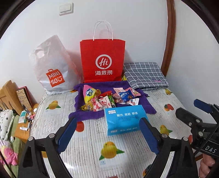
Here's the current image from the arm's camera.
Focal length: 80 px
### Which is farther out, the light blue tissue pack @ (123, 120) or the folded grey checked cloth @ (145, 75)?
folded grey checked cloth

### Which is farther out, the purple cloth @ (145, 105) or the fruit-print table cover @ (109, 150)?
purple cloth

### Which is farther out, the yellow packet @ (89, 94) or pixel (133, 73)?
pixel (133, 73)

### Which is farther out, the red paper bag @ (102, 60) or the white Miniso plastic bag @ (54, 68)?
red paper bag

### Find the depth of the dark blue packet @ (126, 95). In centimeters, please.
36.2

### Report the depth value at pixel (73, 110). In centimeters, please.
36.0

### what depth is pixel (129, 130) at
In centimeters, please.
27.9

